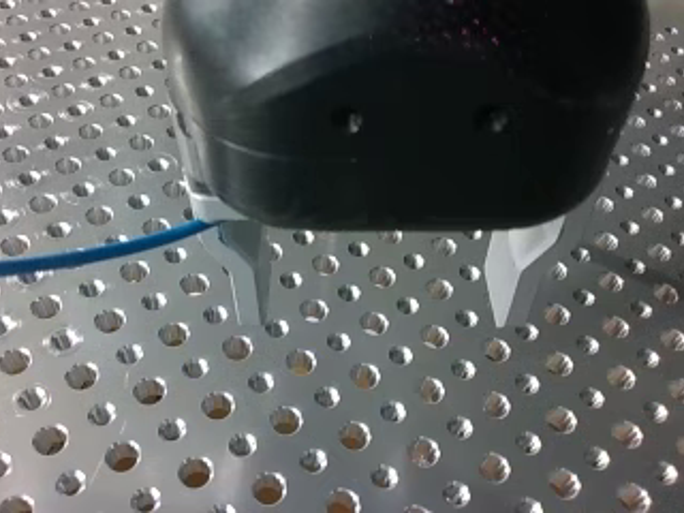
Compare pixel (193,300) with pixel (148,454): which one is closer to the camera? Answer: Pixel (148,454)
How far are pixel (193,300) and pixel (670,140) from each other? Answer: 0.219 m
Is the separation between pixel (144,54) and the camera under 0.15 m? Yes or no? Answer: No
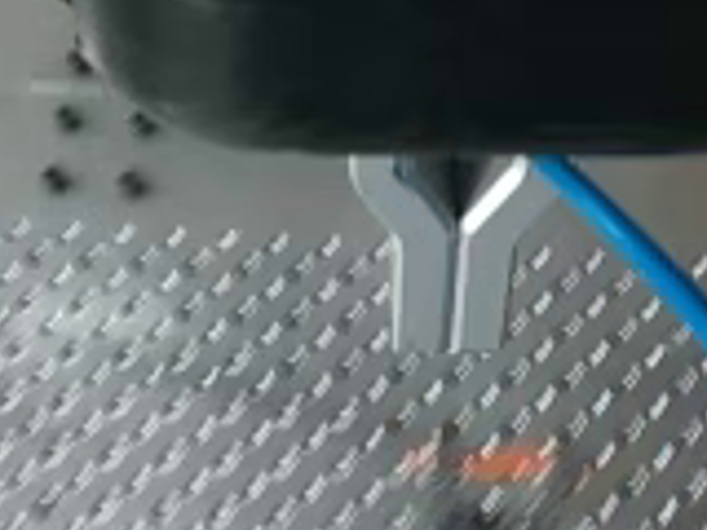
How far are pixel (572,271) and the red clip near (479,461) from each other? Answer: 0.085 m
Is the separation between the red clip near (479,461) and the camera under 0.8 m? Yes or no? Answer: Yes
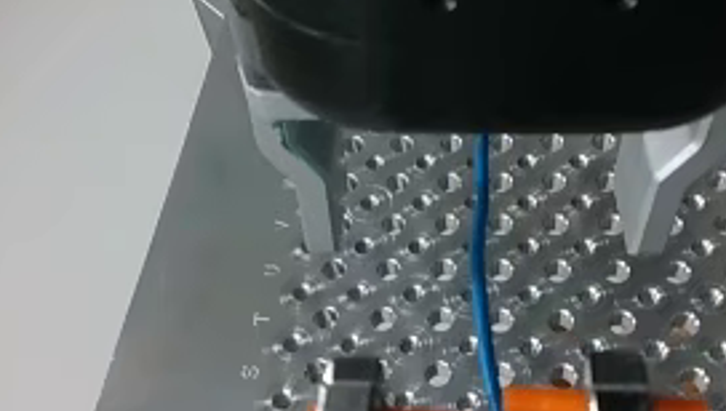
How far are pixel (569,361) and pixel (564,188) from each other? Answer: 0.071 m
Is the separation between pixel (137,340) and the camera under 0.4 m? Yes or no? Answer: Yes
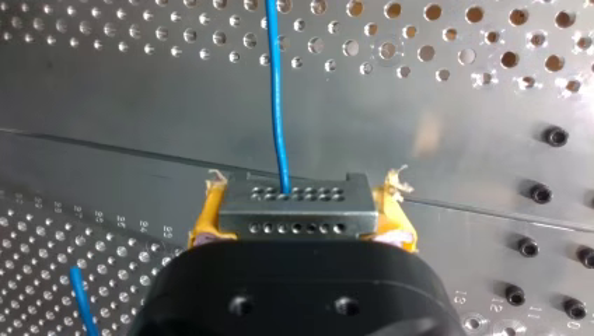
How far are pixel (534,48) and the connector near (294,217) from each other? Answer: 0.164 m
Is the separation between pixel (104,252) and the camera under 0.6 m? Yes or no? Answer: Yes
